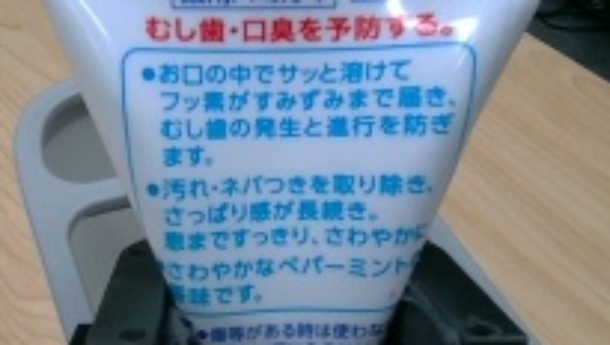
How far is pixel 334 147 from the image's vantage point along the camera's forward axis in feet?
0.25

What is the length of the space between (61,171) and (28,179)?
0.034 ft

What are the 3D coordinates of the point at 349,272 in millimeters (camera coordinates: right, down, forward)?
(5, 12, 79)

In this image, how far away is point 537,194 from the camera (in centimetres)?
31.9

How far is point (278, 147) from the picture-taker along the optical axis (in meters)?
0.07

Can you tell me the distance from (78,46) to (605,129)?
0.34m

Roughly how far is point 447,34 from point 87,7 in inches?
1.54

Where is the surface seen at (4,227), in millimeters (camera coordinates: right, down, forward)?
(-124, 22, 254)

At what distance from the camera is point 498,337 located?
7.3 cm

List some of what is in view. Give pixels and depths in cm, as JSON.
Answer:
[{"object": "white toothpaste tube", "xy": [296, 102], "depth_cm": 7.4}]

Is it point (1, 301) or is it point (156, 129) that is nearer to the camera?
point (156, 129)

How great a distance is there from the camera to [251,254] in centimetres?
7.7

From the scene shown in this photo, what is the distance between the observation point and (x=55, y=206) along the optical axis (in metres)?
0.12

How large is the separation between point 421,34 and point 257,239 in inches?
1.15

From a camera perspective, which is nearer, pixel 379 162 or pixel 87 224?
pixel 379 162

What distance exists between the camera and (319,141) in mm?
75

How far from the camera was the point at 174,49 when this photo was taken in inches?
2.80

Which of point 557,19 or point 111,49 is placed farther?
point 557,19
